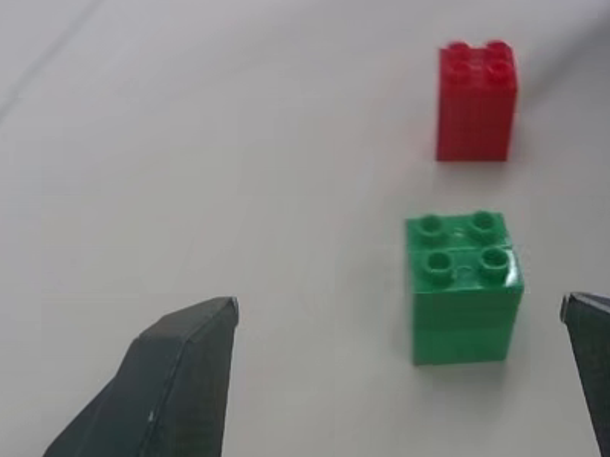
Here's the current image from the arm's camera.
Pixel (201, 370) vs the red cube at (479, 101): is the first one farther from the camera? Answer: no
In terms of distance to the camera, which is greater: pixel (170, 346) or pixel (457, 300)? Answer: pixel (457, 300)
How far away from the viewer does the green cube at (463, 285) sit, in inches? Leave out the unit. Answer: 6.6
Find the depth of pixel (451, 281). Report lengths in inches. Leave out the unit. Answer: 6.6
Give me the depth of pixel (439, 269). Report lengths in inches. Leave out the unit. Answer: 6.6
